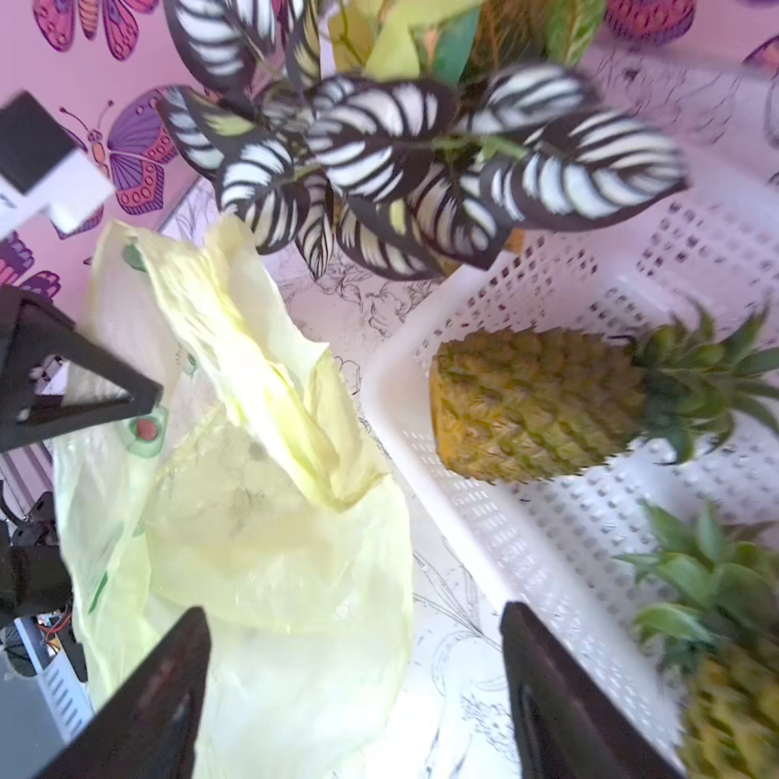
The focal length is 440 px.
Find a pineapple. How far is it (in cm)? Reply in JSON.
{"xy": [541, 401], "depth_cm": 25.9}
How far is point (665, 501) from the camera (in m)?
0.316
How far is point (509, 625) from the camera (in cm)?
9.1
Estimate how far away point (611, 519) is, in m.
0.324
